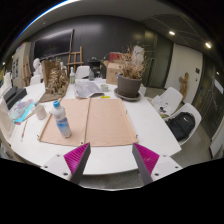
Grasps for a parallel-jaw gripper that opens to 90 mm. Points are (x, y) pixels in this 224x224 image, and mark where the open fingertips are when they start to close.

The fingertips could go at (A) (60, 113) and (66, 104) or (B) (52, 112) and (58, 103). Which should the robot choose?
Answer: B

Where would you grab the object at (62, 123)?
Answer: [[50, 111], [63, 104]]

